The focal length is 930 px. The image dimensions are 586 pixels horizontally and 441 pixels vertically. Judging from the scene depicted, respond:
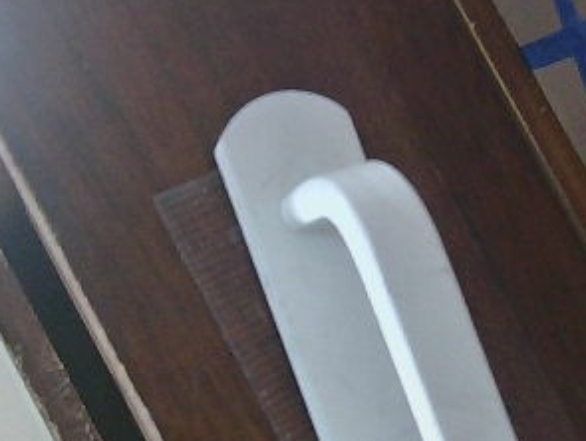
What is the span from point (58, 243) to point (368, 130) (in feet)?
0.219

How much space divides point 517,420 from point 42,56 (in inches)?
5.16

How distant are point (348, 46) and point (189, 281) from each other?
6.0cm

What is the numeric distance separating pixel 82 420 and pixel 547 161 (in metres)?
0.184

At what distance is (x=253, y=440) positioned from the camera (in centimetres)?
17.8

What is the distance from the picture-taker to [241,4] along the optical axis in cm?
19.5

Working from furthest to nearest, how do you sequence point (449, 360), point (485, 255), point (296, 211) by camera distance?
1. point (485, 255)
2. point (296, 211)
3. point (449, 360)

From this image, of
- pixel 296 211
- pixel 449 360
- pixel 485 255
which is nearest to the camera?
pixel 449 360

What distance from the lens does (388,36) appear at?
336mm

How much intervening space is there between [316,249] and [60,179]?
0.166 ft

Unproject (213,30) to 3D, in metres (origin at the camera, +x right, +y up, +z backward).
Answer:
(-0.016, 0.038, -0.193)

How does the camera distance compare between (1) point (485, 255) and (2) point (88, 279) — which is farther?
(1) point (485, 255)

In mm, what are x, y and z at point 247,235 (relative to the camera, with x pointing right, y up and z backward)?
(-9, -3, -180)

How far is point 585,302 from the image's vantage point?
0.326m

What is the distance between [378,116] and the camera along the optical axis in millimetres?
197

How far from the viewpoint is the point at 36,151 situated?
181 mm

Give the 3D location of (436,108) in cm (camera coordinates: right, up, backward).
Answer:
(5.1, 4.0, -33.3)

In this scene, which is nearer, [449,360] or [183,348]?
[449,360]

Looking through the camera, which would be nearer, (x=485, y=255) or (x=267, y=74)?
(x=267, y=74)

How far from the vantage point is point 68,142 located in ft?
0.597

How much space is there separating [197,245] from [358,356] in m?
0.039

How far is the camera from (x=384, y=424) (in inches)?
6.71

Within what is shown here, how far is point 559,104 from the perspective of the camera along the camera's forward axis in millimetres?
336
